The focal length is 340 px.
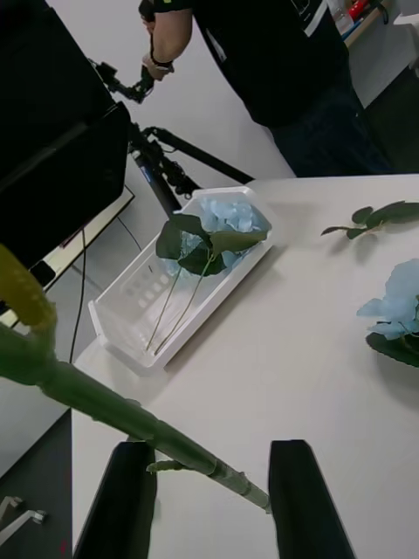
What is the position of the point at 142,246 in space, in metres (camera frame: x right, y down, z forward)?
(-0.406, -0.221, 2.239)

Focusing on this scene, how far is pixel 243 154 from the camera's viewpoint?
7.644 ft

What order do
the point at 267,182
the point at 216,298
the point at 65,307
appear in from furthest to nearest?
the point at 65,307 → the point at 267,182 → the point at 216,298

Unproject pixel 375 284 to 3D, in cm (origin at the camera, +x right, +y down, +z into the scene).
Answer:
(21.0, 0.4, 42.0)

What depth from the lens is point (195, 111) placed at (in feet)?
6.98

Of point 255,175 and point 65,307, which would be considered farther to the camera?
point 255,175

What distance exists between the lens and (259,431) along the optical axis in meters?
0.39

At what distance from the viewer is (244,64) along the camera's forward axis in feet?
3.06

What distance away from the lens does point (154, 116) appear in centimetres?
205.0

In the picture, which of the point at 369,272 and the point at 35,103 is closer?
the point at 35,103

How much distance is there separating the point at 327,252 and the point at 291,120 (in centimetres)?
69.8

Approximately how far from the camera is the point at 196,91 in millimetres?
2092

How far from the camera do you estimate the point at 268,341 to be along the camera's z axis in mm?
478

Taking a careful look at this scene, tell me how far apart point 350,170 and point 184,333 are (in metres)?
0.90

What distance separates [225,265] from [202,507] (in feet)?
1.25

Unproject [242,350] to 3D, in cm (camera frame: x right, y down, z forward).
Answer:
(5.4, 10.3, 50.4)

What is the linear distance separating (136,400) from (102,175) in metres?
0.56

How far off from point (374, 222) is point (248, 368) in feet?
0.91

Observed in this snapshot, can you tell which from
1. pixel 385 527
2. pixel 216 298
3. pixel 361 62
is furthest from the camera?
pixel 361 62

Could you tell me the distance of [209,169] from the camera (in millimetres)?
2259

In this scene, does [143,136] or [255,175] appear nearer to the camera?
[143,136]

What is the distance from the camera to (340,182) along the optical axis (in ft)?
2.11

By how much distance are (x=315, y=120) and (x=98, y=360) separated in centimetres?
92.0
